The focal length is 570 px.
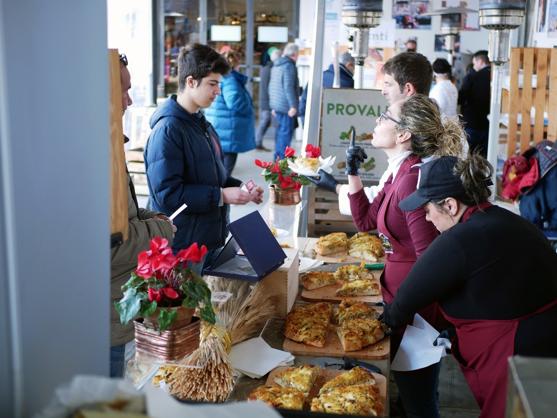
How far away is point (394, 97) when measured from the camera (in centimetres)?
313

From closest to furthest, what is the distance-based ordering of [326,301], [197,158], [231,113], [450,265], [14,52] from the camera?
[14,52] → [450,265] → [326,301] → [197,158] → [231,113]

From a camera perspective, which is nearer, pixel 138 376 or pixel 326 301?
pixel 138 376

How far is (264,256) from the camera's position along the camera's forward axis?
2234 mm

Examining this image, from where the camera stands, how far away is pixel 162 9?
39.7 ft

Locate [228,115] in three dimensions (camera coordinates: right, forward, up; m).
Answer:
(-0.65, 7.40, 1.21)

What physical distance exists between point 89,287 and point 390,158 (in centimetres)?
192

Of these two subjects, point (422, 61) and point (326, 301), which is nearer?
point (326, 301)

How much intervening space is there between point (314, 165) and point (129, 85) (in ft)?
5.20

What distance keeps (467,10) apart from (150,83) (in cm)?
514

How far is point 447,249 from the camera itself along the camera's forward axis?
1896 mm

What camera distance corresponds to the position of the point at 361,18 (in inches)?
198

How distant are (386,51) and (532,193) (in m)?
6.36

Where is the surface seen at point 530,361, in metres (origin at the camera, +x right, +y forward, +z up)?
(0.35, 0.80, -0.21)

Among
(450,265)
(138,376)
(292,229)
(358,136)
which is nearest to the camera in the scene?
(138,376)

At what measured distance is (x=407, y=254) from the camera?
95.5 inches

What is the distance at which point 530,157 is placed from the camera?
4938 millimetres

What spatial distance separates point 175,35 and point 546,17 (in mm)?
7482

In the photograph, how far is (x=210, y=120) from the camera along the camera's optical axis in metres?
7.55

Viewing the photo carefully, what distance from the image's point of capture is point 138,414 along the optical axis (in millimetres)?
747

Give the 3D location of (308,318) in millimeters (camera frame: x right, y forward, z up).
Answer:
(116, 2180, -418)

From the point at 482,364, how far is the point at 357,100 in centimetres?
295

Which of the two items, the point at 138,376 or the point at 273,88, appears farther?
the point at 273,88
